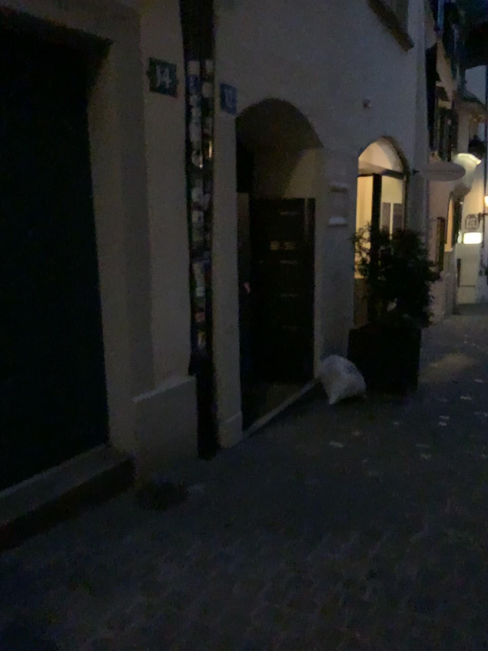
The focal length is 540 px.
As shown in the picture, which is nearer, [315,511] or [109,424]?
[315,511]

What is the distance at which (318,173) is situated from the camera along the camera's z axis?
4.84 m

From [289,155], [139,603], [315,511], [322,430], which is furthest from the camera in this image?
[289,155]

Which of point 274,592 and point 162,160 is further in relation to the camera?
point 162,160

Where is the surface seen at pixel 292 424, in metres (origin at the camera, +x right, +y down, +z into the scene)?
(0.38, 0.82, 4.22)

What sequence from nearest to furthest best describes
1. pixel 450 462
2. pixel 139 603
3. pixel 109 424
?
pixel 139 603 < pixel 109 424 < pixel 450 462

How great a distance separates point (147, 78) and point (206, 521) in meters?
2.18

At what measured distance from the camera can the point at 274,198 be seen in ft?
16.3

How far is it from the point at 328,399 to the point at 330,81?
2.77 m

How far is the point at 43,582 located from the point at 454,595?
5.19 ft

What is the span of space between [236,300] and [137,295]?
3.07 feet

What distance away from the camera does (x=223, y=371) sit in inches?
139

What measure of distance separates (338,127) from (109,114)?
2.85 metres

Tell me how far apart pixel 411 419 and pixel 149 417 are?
8.06 ft

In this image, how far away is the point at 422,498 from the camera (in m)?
2.97

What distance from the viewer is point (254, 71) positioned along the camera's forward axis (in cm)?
356

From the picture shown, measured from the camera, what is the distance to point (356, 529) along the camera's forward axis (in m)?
2.57

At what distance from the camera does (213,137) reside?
3.18m

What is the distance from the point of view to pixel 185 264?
3.11 metres

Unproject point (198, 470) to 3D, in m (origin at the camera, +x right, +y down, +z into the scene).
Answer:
(-0.26, 0.89, 3.17)

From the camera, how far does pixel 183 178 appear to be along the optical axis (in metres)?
3.00

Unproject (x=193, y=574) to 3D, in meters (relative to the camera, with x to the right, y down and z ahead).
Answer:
(-0.20, 1.01, 2.15)

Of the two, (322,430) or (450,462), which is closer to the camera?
(450,462)
